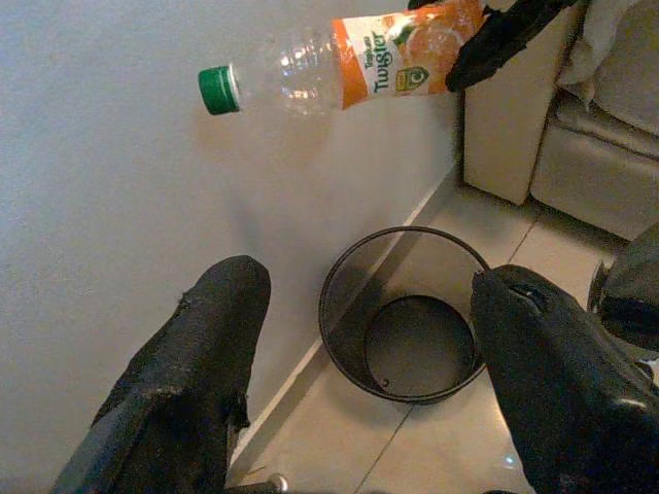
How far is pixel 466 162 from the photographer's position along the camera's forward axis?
860mm

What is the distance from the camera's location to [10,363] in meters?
0.303

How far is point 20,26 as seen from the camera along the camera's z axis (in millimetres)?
222

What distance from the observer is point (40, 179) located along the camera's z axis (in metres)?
0.266

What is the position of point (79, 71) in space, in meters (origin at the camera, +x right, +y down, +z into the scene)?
(-0.156, -0.107, 0.255)

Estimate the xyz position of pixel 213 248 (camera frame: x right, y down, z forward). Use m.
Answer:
(-0.120, 0.003, 0.420)

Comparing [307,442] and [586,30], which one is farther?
[307,442]

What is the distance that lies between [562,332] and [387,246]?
27.94 inches

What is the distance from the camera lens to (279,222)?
0.490m

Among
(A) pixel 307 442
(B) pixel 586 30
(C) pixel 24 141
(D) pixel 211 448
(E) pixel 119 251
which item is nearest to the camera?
(D) pixel 211 448

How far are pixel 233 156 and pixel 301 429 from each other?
1.877ft

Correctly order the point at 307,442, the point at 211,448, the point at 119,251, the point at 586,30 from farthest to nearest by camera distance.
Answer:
1. the point at 307,442
2. the point at 586,30
3. the point at 119,251
4. the point at 211,448

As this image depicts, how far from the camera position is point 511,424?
81mm

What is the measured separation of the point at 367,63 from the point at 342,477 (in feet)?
2.294

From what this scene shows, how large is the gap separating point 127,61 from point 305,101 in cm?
12.0

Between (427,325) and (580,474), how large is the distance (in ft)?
2.508

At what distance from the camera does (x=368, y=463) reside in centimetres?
73.0

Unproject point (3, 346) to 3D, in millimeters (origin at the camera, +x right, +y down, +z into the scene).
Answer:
(-233, 71, 294)

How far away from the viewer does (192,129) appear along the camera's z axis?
0.331 metres

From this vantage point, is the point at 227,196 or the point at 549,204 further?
the point at 549,204

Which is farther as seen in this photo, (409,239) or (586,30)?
(409,239)

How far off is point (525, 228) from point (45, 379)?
800 mm

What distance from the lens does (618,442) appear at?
0.185 ft
